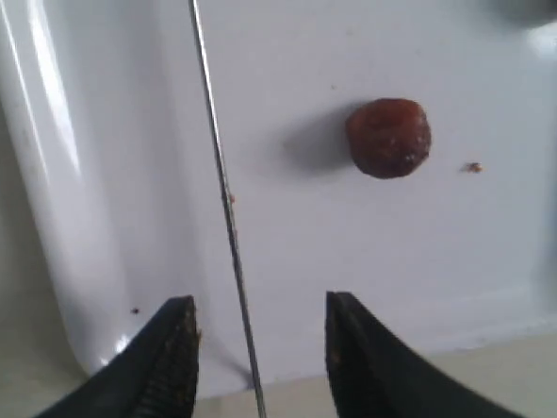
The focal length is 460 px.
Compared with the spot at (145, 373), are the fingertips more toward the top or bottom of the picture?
top
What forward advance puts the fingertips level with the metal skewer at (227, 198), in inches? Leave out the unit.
1.4
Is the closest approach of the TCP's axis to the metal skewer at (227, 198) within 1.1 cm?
no
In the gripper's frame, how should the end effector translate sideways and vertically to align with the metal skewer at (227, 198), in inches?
0.4 to the left; 0.9 up
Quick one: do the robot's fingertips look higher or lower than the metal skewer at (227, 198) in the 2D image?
lower
